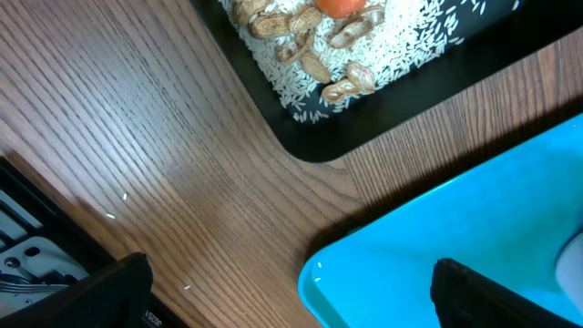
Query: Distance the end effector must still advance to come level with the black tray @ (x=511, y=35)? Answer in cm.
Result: In the gripper's forward direction, the gap from the tips to the black tray @ (x=511, y=35) measures 11.5 cm.
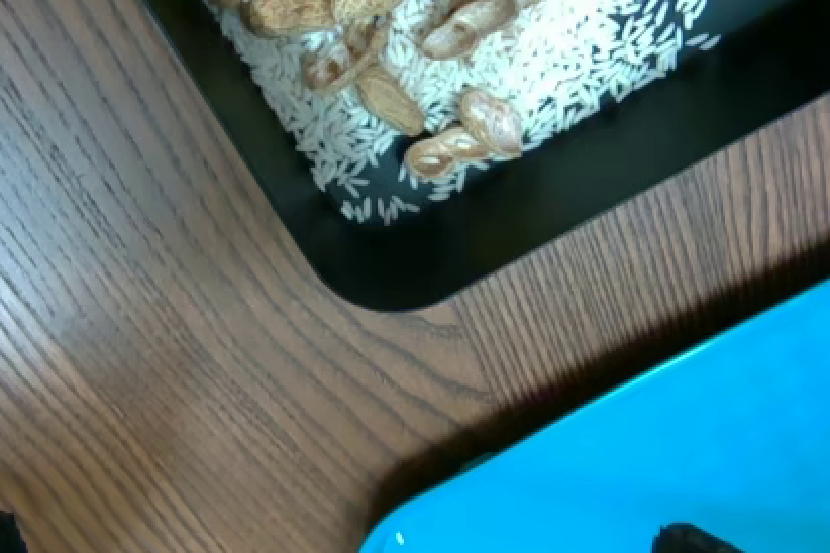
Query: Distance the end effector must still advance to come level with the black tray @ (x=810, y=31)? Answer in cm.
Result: In the gripper's forward direction, the gap from the tips to the black tray @ (x=810, y=31) measures 11.7 cm.
